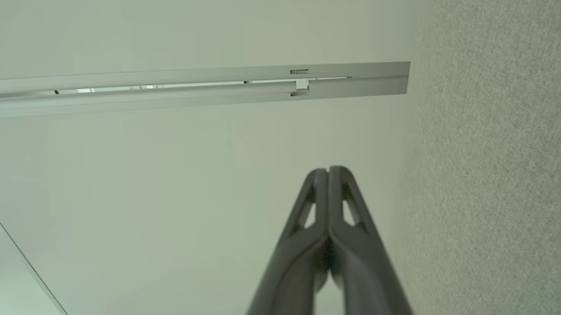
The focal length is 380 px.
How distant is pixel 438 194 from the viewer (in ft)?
1.019

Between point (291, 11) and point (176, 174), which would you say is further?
point (176, 174)

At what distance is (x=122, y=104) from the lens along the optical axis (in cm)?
75.9

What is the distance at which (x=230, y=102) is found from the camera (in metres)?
0.758

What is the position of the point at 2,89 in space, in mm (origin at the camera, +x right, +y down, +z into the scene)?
(-523, -129, 750)

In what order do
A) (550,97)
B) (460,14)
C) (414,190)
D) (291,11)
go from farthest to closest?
(291,11), (414,190), (460,14), (550,97)

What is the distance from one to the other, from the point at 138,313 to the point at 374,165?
2.747 feet

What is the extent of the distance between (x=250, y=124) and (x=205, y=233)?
1.130 ft

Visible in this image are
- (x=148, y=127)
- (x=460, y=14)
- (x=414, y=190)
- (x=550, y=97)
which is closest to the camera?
(x=550, y=97)

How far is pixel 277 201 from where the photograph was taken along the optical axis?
3.037 ft

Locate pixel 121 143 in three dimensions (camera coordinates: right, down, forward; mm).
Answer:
(-327, -29, 817)

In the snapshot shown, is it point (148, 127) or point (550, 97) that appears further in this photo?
point (148, 127)

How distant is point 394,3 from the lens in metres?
0.642

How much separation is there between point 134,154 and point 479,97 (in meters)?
0.744

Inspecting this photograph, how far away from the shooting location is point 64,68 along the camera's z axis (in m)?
0.732

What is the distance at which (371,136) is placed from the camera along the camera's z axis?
0.819 metres

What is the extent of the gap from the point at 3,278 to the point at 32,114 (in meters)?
0.532

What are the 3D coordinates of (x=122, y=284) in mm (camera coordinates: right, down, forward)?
(-432, 353, 1089)

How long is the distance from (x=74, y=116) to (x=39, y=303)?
2.070 feet

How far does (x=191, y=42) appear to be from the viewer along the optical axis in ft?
2.291

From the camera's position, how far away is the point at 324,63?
71.8 cm

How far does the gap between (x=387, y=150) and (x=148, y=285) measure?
0.759 m

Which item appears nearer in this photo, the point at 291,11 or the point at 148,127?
the point at 291,11
